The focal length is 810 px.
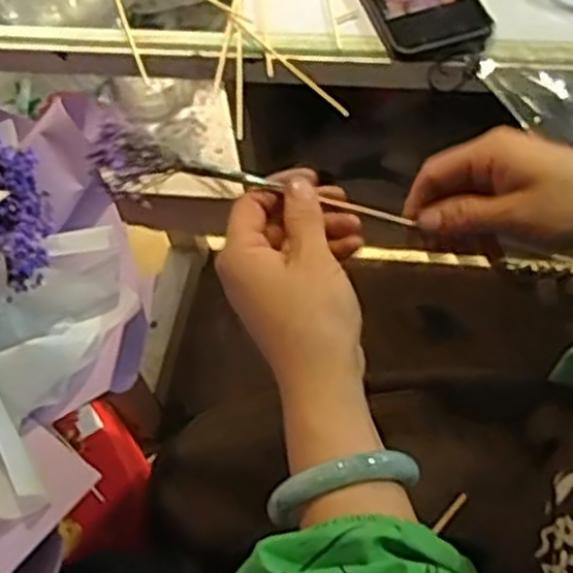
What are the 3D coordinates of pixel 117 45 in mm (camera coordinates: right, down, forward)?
(-129, -183, 623)

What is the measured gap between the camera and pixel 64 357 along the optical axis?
0.542 m

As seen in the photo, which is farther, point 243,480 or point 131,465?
point 131,465

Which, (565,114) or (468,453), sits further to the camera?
(565,114)

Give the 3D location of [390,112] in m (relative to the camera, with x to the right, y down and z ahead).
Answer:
(0.099, -0.165, 0.767)

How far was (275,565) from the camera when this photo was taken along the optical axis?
305 millimetres

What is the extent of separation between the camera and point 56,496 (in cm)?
47.5

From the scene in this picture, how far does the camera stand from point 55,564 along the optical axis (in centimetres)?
47.4

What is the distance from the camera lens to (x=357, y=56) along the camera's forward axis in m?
0.593

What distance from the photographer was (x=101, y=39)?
0.625 meters

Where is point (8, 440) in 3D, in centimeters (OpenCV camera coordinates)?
(-17.0, 9.5, 49.5)

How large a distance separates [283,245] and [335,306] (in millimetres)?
75

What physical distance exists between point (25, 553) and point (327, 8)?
0.437 meters

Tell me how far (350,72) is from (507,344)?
2.866ft

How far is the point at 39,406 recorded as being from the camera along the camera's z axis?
1.794 feet

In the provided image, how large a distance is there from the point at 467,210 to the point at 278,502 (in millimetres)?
187

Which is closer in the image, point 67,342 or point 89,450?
point 67,342

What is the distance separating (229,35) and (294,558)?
423 mm

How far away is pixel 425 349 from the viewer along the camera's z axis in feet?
4.483

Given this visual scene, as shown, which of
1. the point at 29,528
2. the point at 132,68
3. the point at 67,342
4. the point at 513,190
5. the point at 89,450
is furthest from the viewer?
the point at 89,450

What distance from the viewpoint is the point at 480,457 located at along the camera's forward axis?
44.1 centimetres

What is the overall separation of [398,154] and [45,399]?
38.0cm

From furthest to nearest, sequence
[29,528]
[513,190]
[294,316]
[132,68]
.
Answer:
[132,68]
[29,528]
[513,190]
[294,316]
